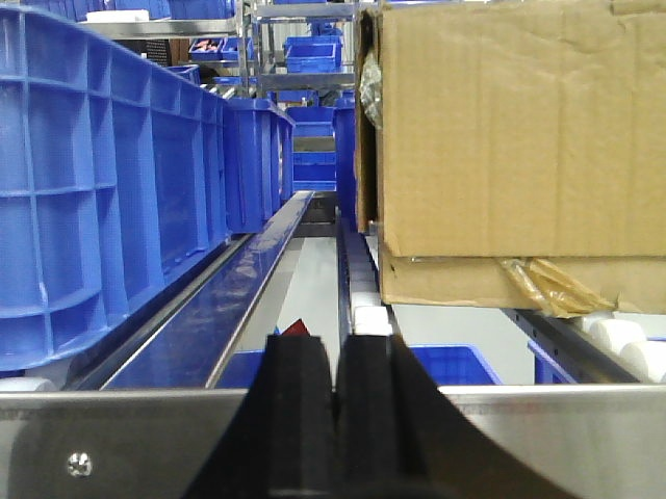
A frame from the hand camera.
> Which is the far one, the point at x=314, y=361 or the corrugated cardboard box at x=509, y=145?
the corrugated cardboard box at x=509, y=145
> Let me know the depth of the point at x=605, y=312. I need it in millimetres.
343 mm
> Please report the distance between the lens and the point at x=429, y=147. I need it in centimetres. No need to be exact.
33 cm
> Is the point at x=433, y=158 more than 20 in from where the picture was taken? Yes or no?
no
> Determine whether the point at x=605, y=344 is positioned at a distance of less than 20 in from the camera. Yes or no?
yes
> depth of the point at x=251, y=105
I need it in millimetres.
641 mm
